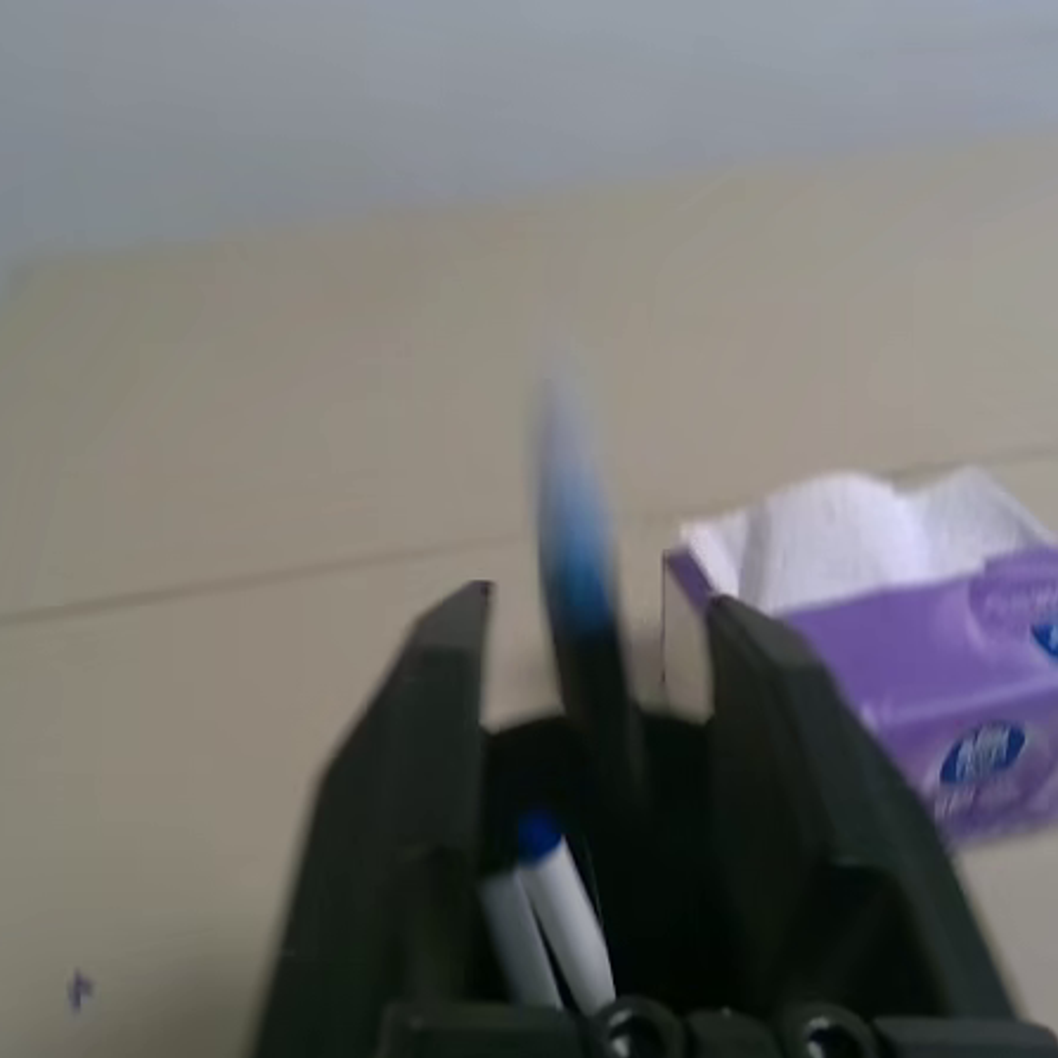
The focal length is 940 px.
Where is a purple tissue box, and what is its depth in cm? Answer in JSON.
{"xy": [1016, 687], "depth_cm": 23.9}
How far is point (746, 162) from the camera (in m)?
0.98
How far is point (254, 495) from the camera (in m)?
0.49
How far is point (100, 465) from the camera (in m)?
0.53
